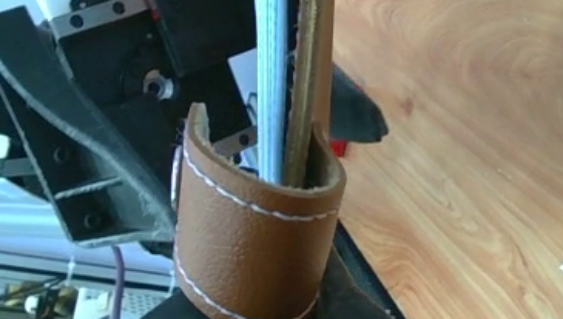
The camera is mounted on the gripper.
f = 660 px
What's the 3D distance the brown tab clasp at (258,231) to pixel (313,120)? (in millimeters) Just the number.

21

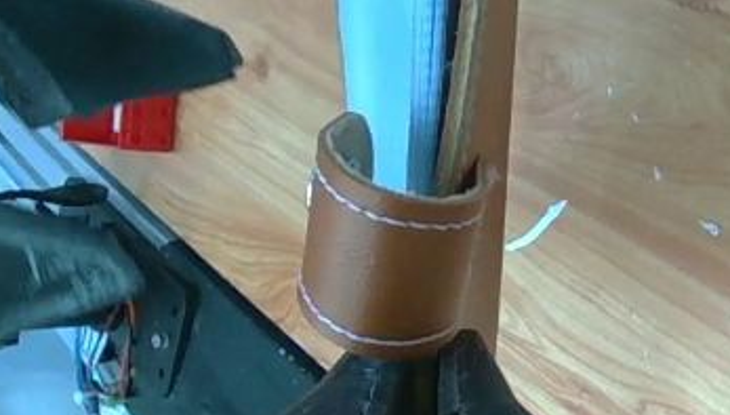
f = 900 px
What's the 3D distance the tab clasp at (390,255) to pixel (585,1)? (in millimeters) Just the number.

226

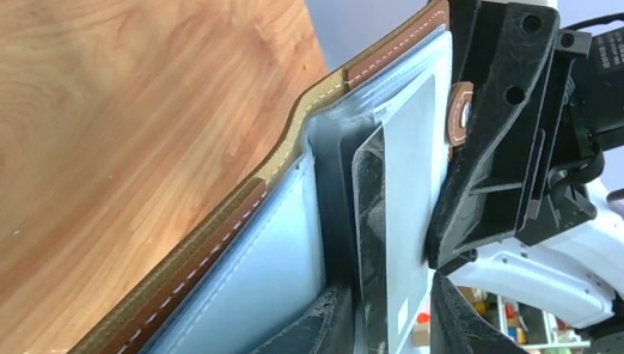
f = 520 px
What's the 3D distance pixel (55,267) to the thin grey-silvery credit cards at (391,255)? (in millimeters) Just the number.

167

